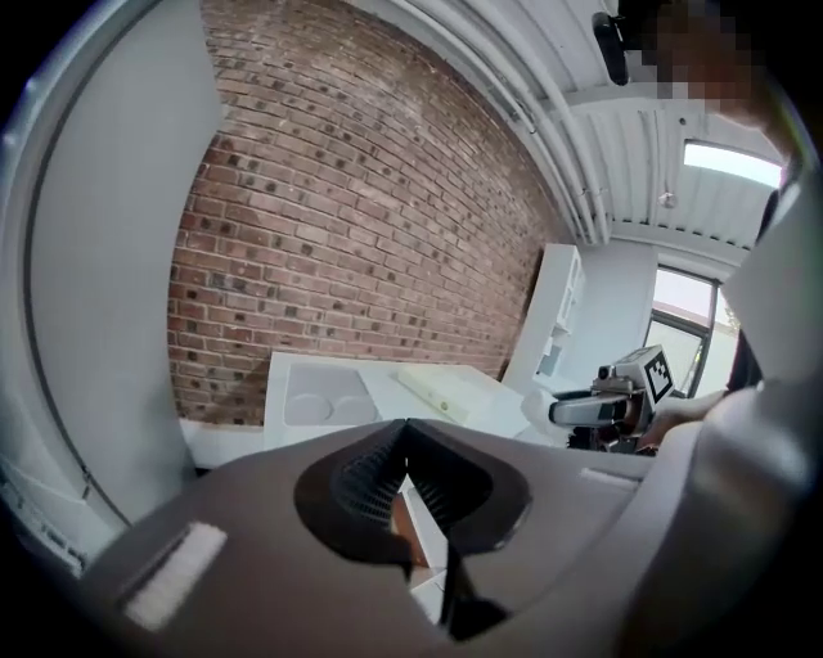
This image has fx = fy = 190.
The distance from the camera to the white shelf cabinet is one thousand three hundred eighty-three millimetres.
